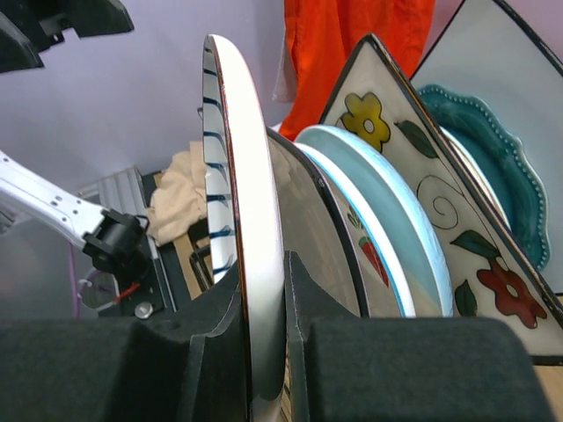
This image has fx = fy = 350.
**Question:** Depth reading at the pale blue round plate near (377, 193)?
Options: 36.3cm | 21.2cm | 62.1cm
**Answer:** 21.2cm

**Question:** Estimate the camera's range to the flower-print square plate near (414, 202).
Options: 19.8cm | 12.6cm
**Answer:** 19.8cm

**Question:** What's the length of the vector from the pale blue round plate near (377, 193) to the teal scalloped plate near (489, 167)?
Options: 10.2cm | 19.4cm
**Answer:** 10.2cm

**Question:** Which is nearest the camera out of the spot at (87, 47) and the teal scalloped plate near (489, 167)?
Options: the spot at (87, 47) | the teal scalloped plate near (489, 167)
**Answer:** the teal scalloped plate near (489, 167)

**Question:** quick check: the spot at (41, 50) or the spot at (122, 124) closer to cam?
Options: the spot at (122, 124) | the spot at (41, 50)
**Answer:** the spot at (41, 50)

